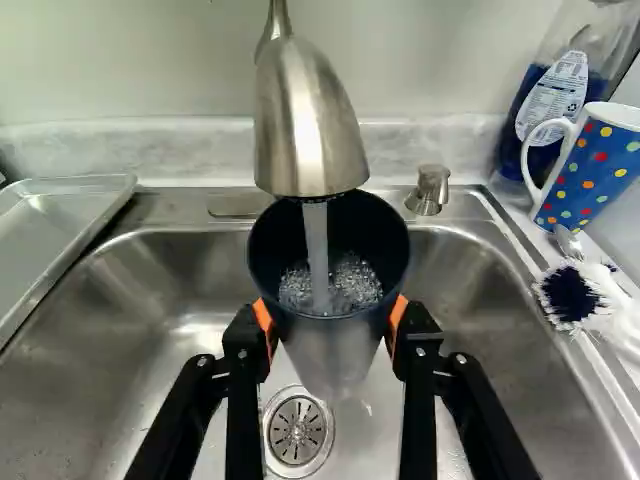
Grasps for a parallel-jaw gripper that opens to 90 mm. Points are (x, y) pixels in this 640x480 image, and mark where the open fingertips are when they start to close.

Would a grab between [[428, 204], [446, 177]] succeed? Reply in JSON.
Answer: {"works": true}

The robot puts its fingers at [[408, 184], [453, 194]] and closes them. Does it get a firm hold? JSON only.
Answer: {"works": true}

